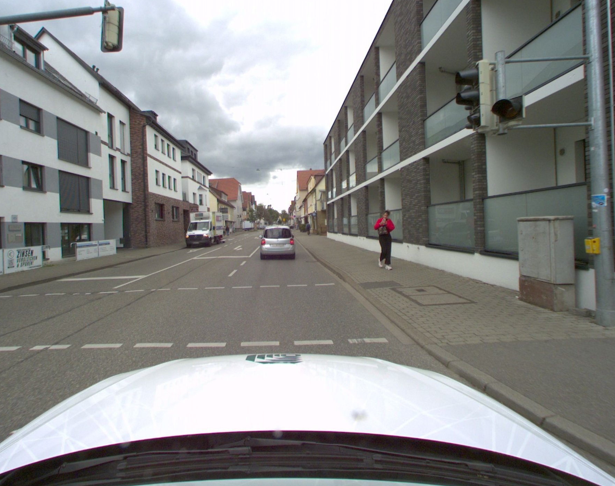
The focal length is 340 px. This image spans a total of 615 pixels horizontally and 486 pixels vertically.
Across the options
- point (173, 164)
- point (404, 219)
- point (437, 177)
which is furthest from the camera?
point (173, 164)

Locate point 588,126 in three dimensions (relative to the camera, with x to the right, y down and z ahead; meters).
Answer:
(3.52, -1.48, 4.66)

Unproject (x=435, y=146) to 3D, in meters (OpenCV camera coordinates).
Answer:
(3.52, -2.68, 9.80)

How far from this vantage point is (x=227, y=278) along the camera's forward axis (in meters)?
9.86

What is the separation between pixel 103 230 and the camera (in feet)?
66.4

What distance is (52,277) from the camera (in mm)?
10739

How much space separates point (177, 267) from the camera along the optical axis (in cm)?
1289

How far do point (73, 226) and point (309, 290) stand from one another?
19.1 m

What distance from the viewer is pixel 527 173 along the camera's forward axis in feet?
26.2

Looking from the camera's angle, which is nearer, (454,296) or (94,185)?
(454,296)

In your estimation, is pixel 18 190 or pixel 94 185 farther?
pixel 94 185

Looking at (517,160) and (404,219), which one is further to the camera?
(404,219)

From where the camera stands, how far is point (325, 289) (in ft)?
25.9

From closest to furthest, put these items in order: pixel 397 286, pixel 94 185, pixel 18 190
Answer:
pixel 397 286
pixel 18 190
pixel 94 185

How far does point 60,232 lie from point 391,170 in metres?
16.4

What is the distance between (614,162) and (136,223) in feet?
86.2

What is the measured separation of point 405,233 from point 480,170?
480 cm

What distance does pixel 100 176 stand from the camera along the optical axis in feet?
65.3

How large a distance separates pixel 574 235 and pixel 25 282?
13369 mm

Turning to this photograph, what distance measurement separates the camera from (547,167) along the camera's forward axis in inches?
315

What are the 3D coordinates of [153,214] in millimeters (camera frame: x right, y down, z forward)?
(-12374, -2255, 25539)

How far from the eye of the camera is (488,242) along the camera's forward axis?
7812 millimetres

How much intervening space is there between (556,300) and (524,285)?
23.6 inches
